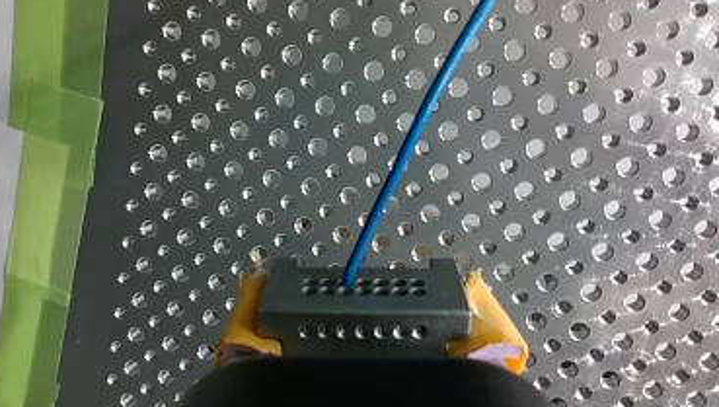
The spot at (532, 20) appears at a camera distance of 260 millimetres.
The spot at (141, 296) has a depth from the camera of 313 millimetres.
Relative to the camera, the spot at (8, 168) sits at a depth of 311 millimetres.
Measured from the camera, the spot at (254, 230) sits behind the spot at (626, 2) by 43 millimetres.
